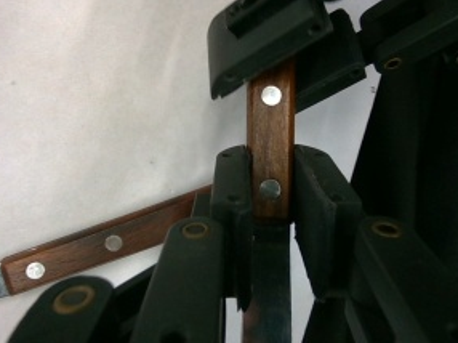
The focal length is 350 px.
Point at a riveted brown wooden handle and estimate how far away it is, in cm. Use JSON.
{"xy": [68, 255], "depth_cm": 12.0}
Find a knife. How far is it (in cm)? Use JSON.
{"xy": [135, 233], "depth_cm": 12.6}
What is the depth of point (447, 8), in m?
0.092
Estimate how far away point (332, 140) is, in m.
0.158
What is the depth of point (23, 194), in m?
0.125
